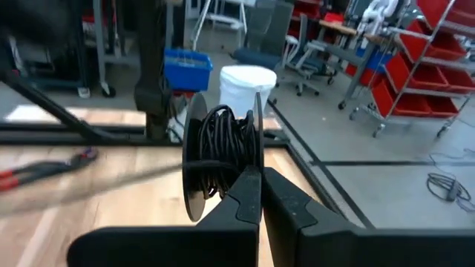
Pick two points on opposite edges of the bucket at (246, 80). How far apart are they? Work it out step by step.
True size ~ 37.4 cm
Opposite edges: (220, 91), (270, 91)
Size in pixels = 270 - 220 = 50 px
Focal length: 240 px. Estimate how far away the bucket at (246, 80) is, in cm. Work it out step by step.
Depth = focal length * true size / size in pixels = 240 * 37.4 / 50 = 179.5 cm
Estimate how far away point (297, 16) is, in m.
3.665
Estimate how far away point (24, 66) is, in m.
2.156
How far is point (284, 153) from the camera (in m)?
0.687
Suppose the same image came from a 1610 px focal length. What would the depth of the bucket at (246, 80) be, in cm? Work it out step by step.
Depth = focal length * true size / size in pixels = 1610 * 37.4 / 50 = 1204.3 cm
